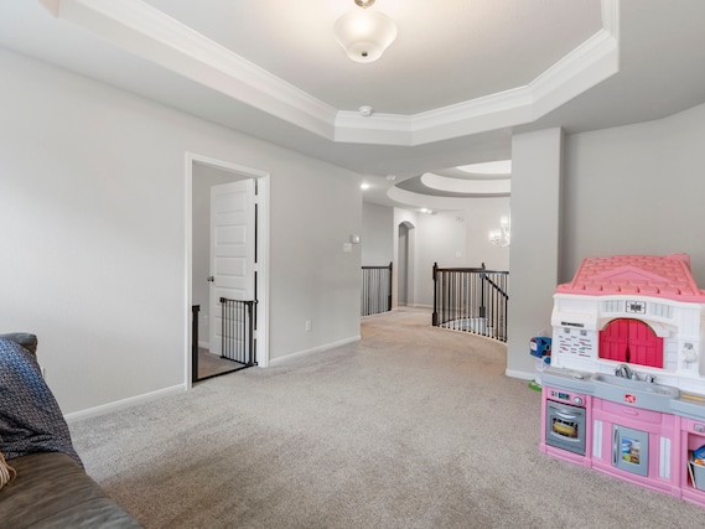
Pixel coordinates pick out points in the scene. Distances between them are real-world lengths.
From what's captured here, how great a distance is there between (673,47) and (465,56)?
4.24 feet

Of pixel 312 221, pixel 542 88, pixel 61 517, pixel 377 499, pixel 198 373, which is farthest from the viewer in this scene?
pixel 312 221

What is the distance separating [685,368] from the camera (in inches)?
78.8

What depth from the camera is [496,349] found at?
16.0ft

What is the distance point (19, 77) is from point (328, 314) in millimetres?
3714

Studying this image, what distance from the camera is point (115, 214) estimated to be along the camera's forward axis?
9.31ft

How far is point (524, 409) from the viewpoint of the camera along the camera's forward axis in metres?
2.93

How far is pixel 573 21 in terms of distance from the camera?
2.41 m

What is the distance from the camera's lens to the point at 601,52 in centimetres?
260

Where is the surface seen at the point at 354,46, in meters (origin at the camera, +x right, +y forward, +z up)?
(0.01, 2.14, 1.30)

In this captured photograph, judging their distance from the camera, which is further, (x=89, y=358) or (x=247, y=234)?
(x=247, y=234)

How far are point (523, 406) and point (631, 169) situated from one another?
2.54 meters

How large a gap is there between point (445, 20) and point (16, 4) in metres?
2.48

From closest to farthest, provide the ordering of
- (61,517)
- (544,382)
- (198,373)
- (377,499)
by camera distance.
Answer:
(61,517) < (377,499) < (544,382) < (198,373)

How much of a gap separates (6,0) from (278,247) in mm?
2757

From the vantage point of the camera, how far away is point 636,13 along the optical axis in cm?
196

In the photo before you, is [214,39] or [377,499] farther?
[214,39]

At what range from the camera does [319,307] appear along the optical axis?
4.78 metres

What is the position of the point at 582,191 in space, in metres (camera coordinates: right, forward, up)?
(2.41, 3.75, 0.76)

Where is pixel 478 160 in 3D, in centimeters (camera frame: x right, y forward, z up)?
(166, 470, 136)

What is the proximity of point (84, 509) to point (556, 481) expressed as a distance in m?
2.18

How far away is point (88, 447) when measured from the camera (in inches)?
89.2

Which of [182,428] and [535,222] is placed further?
[535,222]
